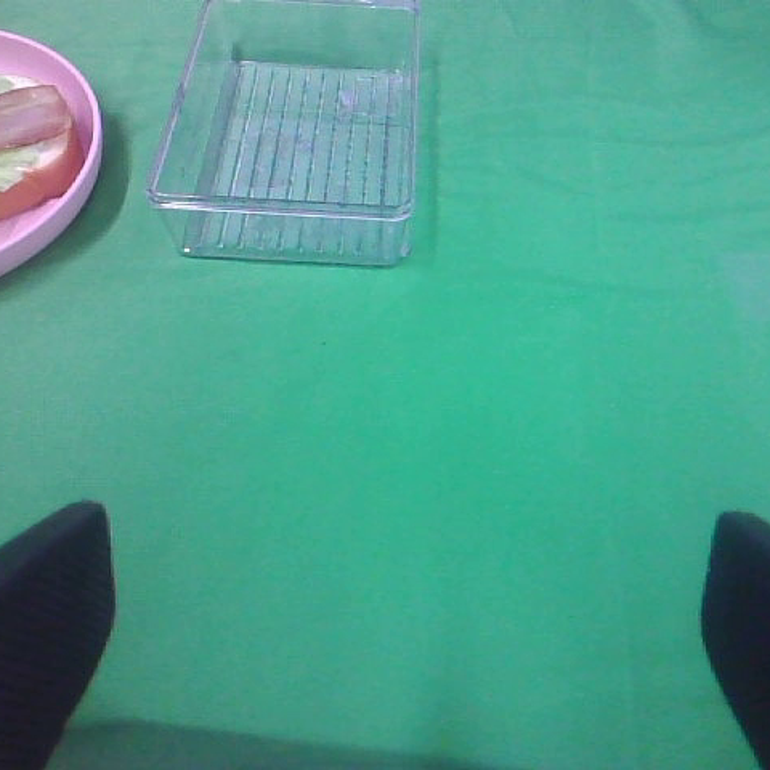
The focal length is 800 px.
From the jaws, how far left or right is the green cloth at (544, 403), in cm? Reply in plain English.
Lining my fingers up with the green cloth at (544, 403) takes a sideways move of 6.8 cm to the right.
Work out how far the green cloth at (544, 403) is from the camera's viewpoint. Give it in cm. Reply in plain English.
Looking through the camera, the green cloth at (544, 403) is about 39.3 cm away.
